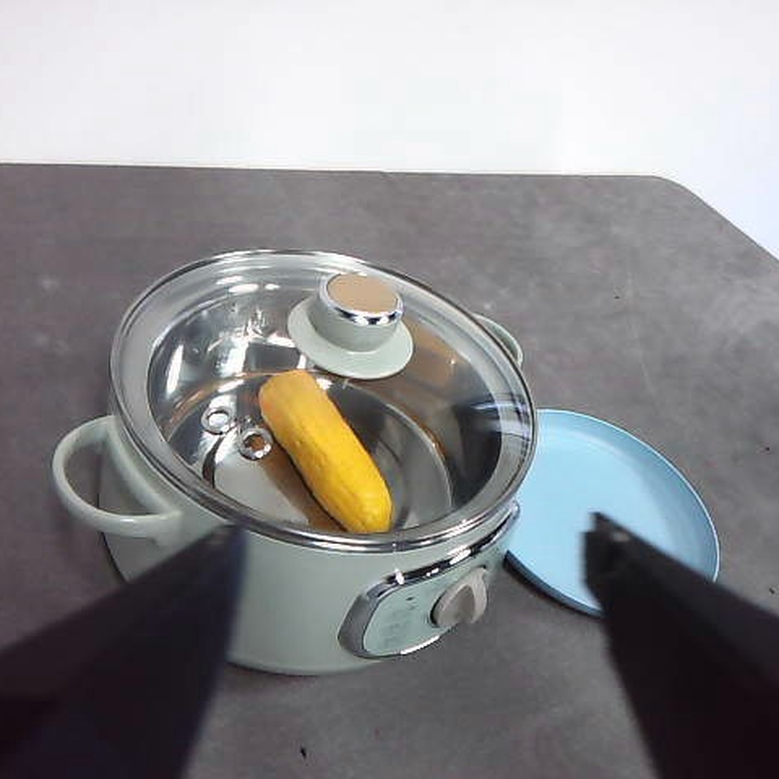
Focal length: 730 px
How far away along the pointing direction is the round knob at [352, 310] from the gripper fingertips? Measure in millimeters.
I'd say 255 mm.
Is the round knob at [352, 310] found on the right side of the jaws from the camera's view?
no
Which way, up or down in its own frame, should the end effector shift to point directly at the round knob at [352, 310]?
You'd move down.
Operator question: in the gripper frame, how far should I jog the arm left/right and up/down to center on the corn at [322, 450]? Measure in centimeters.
You'd move 5.9 cm left and 12.3 cm down.
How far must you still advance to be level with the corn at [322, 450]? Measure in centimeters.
Close to 29.9 cm.
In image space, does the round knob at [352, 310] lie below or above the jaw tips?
In the shot, the round knob at [352, 310] is above the jaw tips.
